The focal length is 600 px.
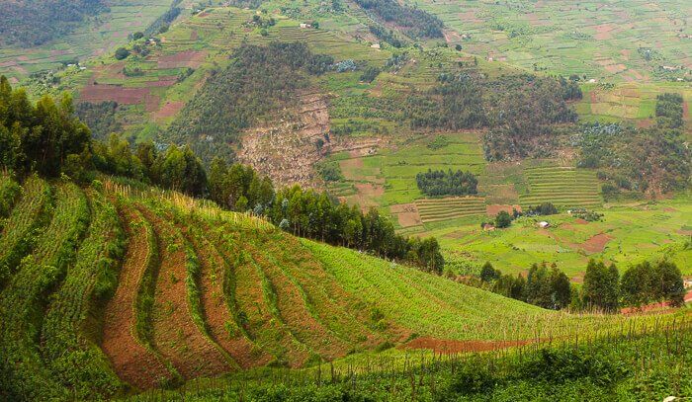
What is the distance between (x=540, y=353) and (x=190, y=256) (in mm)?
19236

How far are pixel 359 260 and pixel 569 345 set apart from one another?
17.8 meters

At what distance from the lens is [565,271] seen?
247 ft

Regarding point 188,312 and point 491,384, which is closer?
point 491,384

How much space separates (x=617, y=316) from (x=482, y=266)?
105 ft

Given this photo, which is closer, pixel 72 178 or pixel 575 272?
pixel 72 178

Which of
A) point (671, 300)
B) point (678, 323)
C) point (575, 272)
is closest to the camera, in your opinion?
point (678, 323)

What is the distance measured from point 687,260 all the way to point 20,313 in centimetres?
6610

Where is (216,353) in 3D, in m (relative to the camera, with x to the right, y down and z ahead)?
(-5.69, 6.66, 26.27)

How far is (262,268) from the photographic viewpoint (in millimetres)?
35094

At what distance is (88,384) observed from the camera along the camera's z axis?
74.8ft

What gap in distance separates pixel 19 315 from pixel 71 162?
18428mm

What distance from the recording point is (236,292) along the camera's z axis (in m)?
32.3

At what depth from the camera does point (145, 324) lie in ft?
91.7

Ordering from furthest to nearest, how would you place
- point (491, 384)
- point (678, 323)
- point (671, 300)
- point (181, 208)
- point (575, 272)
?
point (575, 272)
point (671, 300)
point (181, 208)
point (678, 323)
point (491, 384)

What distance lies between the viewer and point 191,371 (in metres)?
25.2

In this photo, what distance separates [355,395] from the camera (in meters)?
21.8

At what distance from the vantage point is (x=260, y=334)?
95.7 ft

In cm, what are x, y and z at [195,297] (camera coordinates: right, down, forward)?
(-758, 487, 3019)

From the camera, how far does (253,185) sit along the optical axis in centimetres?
5788

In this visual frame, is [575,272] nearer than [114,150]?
No

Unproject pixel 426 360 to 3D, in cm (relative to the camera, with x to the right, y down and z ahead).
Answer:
(375, 741, 2794)

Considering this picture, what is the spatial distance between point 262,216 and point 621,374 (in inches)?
1373
